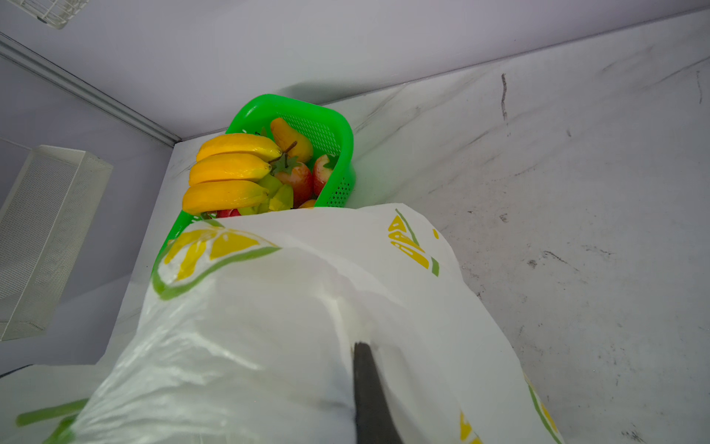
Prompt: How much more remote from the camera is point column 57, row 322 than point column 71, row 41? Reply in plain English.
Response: My estimate is 0.071 m.

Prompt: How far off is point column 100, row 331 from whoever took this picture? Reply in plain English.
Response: Roughly 0.602 m.

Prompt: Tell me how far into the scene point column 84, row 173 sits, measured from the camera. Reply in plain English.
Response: Point column 84, row 173 sits about 0.485 m away.

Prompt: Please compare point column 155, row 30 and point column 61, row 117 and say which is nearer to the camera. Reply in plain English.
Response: Point column 155, row 30, I think.

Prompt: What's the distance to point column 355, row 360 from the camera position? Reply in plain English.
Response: Roughly 0.081 m.

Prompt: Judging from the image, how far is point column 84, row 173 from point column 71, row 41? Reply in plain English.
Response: My estimate is 0.234 m.

